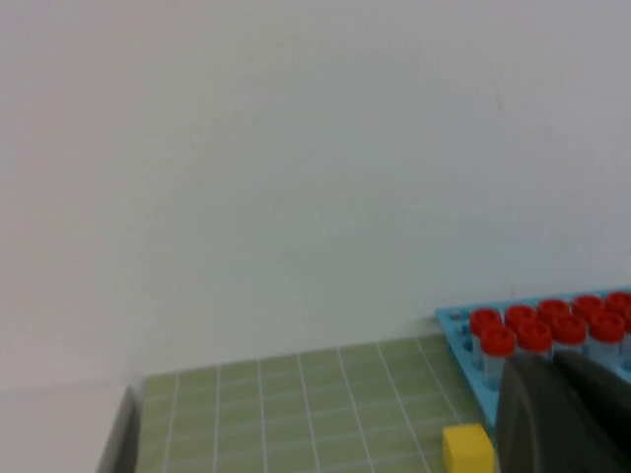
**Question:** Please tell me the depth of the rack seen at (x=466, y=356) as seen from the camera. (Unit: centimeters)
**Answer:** 60.6 cm.

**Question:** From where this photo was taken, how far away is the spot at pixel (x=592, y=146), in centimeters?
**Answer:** 65.8 cm.

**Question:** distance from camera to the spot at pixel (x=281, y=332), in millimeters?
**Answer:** 712 mm.

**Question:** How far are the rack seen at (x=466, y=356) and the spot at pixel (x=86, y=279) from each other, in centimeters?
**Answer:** 41.3 cm.

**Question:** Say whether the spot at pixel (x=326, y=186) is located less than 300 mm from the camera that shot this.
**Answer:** No.

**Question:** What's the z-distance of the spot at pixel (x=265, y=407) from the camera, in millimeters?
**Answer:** 639 mm.

